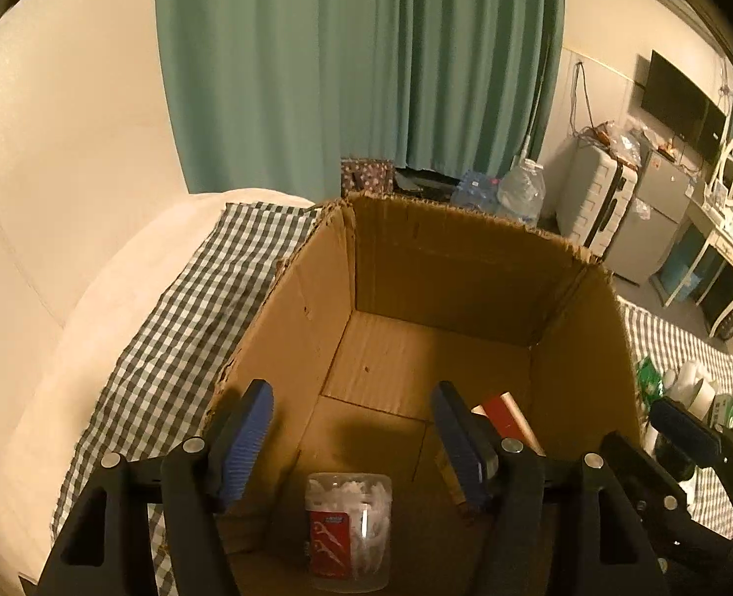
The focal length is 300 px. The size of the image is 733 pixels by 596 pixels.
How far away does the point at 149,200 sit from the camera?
0.373 metres

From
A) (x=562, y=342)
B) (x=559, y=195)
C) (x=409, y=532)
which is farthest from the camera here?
(x=559, y=195)

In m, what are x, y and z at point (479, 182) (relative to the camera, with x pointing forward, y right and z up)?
(1.461, 0.605, 0.618)

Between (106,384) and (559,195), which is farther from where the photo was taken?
(559,195)

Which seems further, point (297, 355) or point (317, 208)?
point (317, 208)

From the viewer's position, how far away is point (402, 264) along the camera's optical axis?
0.244 metres

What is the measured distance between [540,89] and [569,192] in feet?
2.094

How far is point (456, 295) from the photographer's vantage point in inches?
9.93

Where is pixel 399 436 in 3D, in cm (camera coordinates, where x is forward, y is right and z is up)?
(22.2, 2.7, -10.8)

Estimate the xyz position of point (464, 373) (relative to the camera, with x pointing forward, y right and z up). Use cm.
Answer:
(26.1, 8.9, -6.7)

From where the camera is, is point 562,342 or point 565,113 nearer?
point 562,342

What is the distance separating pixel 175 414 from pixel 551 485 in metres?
0.276

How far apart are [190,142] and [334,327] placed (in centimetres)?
59.2

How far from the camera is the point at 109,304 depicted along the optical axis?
284 millimetres

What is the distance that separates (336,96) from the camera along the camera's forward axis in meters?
0.971

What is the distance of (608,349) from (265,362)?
0.218 meters

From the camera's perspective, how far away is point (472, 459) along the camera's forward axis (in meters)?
0.075

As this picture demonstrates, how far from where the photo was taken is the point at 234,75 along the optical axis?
49.4 centimetres

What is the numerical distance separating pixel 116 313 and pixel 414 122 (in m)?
1.875

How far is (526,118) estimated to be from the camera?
1397 millimetres

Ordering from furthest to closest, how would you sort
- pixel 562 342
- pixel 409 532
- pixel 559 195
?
pixel 559 195 → pixel 562 342 → pixel 409 532

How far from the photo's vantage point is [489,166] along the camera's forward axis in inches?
66.55

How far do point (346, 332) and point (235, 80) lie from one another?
2.056 feet
